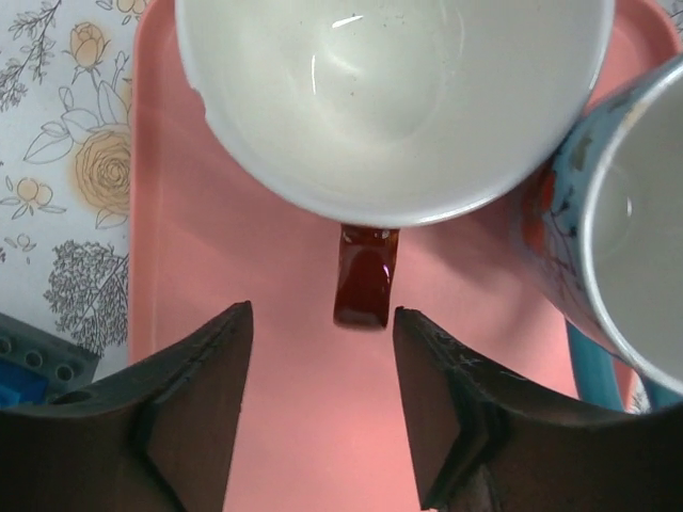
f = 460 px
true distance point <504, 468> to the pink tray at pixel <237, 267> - 165 millimeters
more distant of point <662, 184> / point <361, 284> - point <662, 184>
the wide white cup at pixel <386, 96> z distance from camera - 174 millimeters
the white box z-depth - not visible
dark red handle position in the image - <366, 280>
